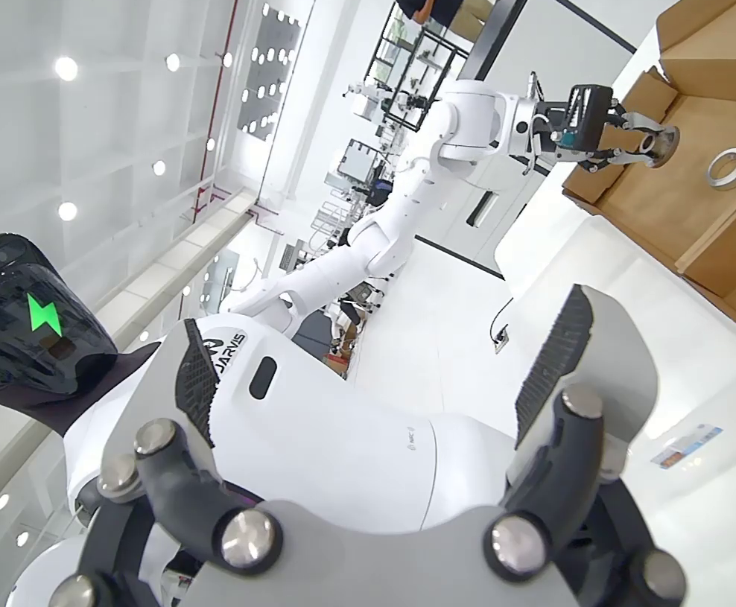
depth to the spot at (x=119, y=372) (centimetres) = 48.2
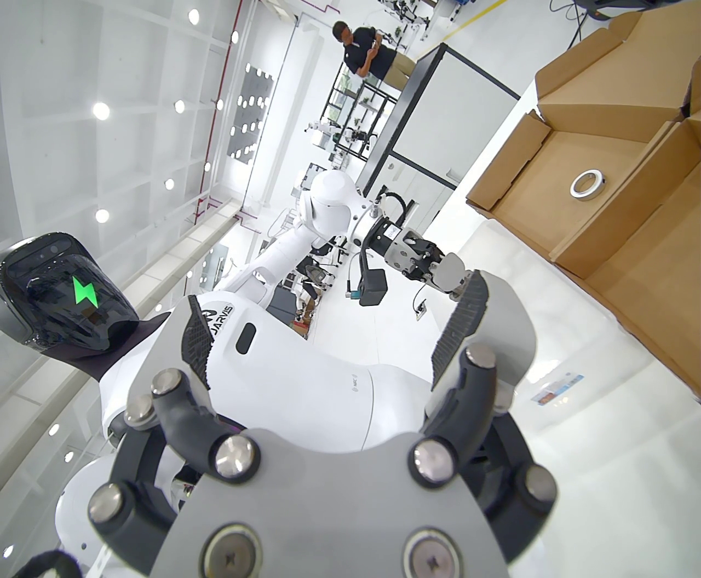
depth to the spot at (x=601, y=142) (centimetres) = 39.7
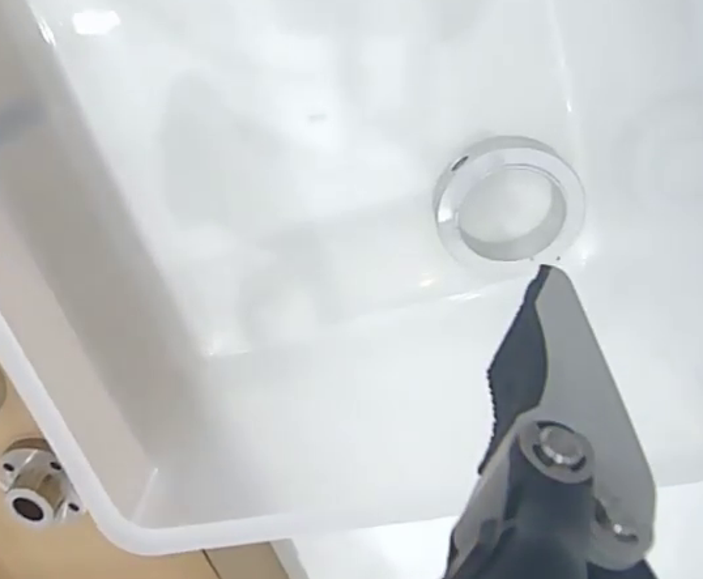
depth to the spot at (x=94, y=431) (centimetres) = 19.9
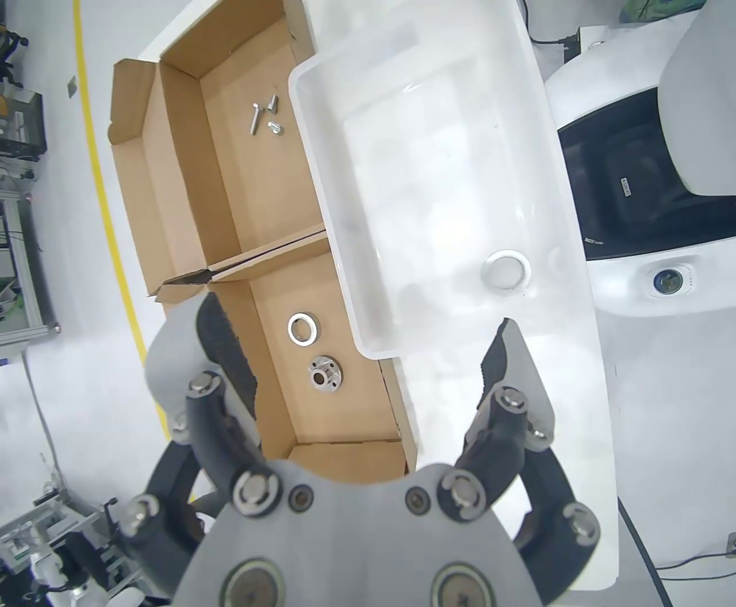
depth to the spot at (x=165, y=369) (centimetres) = 8.4
